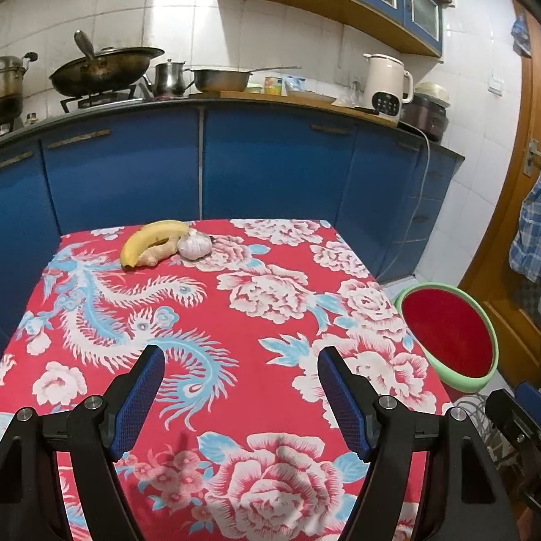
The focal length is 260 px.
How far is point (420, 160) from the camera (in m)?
0.800
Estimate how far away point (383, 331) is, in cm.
31.4
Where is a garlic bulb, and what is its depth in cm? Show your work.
Position in the image: (195, 246)
Opposite edges: (180, 239), (209, 253)
Apparent span = sqrt((209 - 180)^2 + (253 - 239)^2) = 32 px
Real span ≈ 5.2 cm
Depth = focal length * real span / apparent span = 260 * 5.2 / 32 = 42.2 cm
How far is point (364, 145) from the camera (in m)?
0.687
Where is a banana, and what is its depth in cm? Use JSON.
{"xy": [152, 239], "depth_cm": 42.0}
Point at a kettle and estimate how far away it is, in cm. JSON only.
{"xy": [385, 87], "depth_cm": 66.8}
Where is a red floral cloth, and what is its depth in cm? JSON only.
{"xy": [250, 321], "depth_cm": 31.8}
